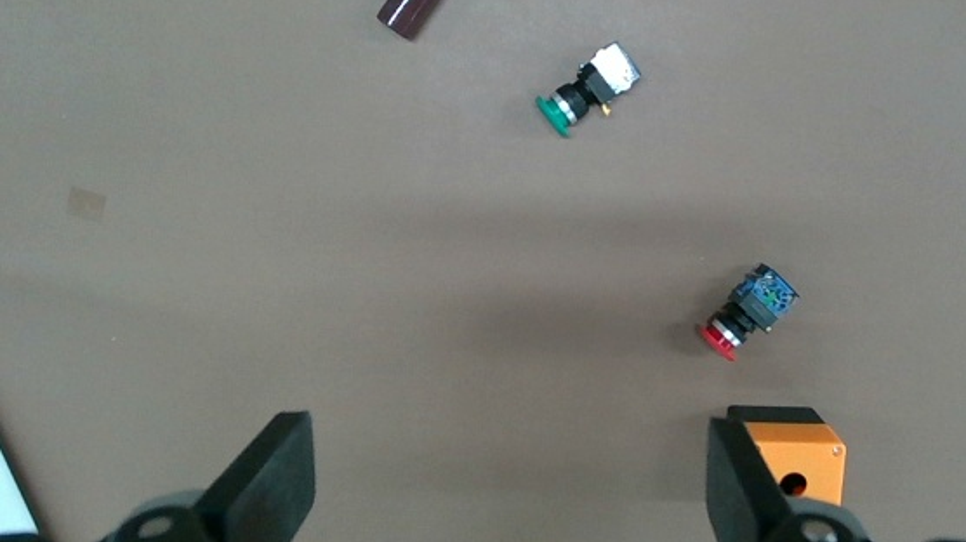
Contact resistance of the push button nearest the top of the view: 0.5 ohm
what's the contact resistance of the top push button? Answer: 0.5 ohm
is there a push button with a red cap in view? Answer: Yes, there's a red-capped push button on the right side.
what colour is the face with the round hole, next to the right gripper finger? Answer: It's orange.
What is the distance between the camera and the box @ (789, 449)? Answer: About 51.4 cm from the camera.
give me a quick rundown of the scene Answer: Two push-button switches, one green-capped and one red-capped, lie on a plain grey-brown surface. An orange and black box with a round hole sits at the lower right, partly behind a dark gripper finger, with the other finger at the lower left. A dark brown shiny object is cut off at the top edge, and something pale pokes in at the left edge.
